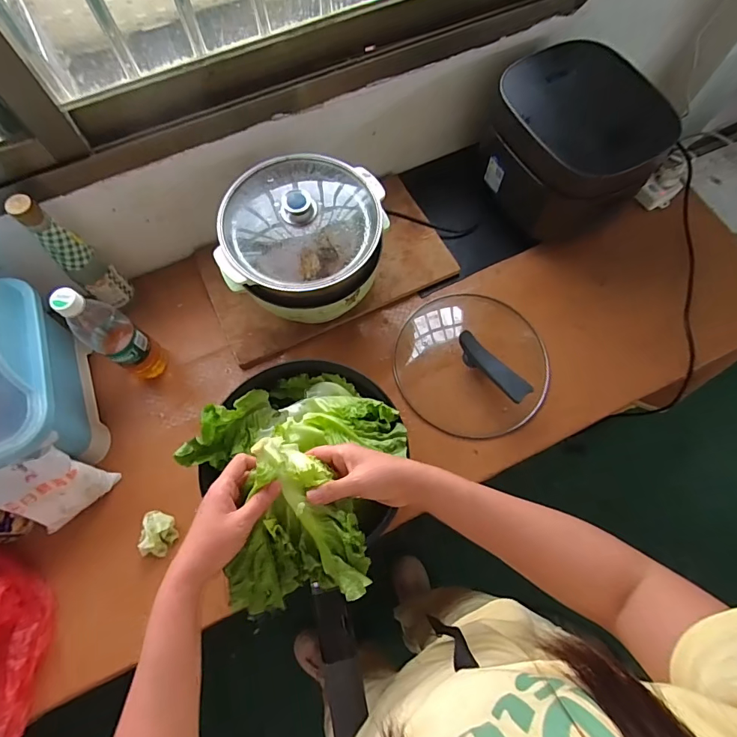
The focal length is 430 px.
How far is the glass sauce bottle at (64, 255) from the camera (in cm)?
66.6
